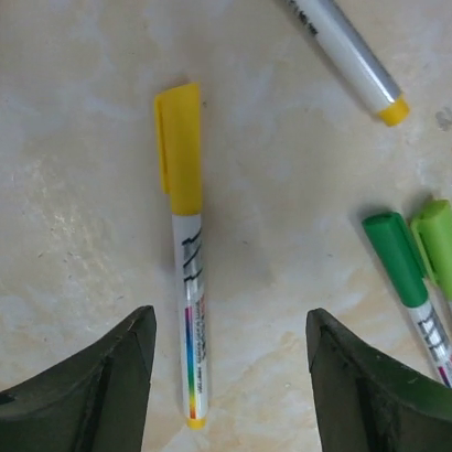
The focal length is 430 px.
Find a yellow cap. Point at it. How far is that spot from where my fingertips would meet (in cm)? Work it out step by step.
Where the fingertips would meet: at (233, 320), depth ≈ 14.9 cm
Yellow cap: at (176, 107), depth ≈ 13.1 cm
Ahead = object depth − fingertip depth = 13.1 − 14.9 = -1.8 cm
Right of the fingertips ≈ -1.7 cm
Down from the fingertips ≈ -6.7 cm
Distance = √(ahead² + right² + down²) = √((-1.8)² + (-1.7)² + (-6.7)²) = 7.1 cm
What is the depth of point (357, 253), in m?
0.167
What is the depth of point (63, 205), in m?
0.152
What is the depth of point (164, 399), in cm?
19.3
